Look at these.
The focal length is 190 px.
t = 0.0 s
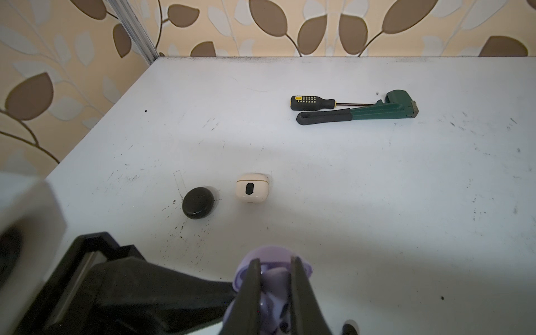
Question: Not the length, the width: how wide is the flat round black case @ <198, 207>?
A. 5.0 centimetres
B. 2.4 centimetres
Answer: A

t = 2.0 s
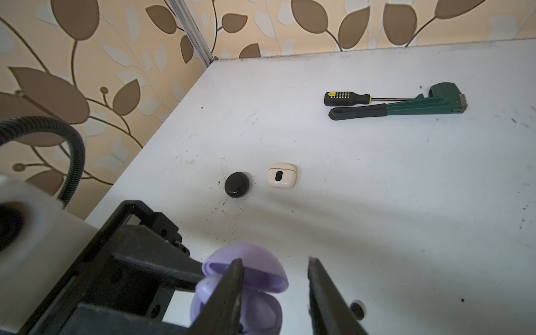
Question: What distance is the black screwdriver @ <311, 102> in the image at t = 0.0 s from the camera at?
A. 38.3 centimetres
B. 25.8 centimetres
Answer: A

